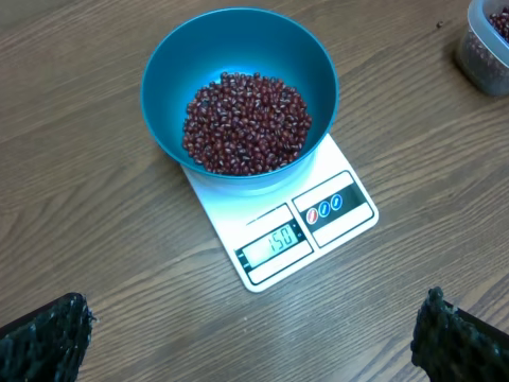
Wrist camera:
To center the blue bowl at (234, 42) on the gripper's axis, what sideways and vertical motion is required?
1. 2.4 cm right, then 5.5 cm up
2. 2.4 cm left, then 5.5 cm down
3. 2.4 cm right, then 5.5 cm down
4. 2.4 cm left, then 5.5 cm up
-> 4
quick check: the white scale at (343, 216) left or right of the tool tip
1. right
2. left
-> 1
If we only count the gripper's forward direction, how far is the white scale at (343, 216) from the fingertips?
1. 22.8 cm
2. 50.1 cm
-> 1
How far forward until the jaws are level with the blue bowl at (234, 42)?
1. 30.3 cm
2. 9.6 cm
3. 17.0 cm
-> 1
